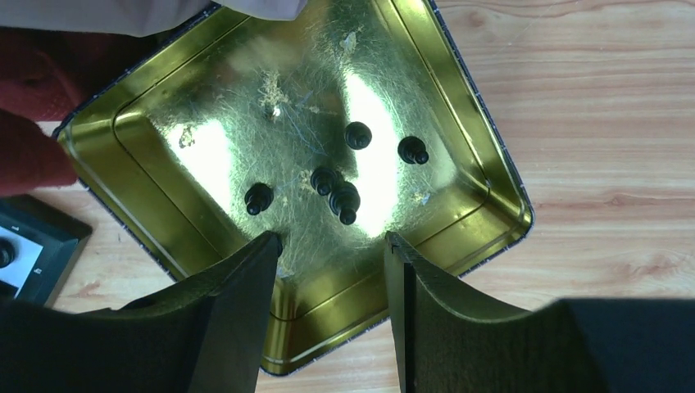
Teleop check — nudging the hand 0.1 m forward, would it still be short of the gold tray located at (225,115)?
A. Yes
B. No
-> B
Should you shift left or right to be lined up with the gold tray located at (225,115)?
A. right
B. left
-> B
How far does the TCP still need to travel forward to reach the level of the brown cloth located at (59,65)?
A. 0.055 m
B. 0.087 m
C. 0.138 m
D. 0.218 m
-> A
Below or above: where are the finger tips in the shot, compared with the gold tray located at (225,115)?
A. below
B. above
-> A
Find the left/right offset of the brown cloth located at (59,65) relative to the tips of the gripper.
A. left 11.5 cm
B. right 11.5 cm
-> A
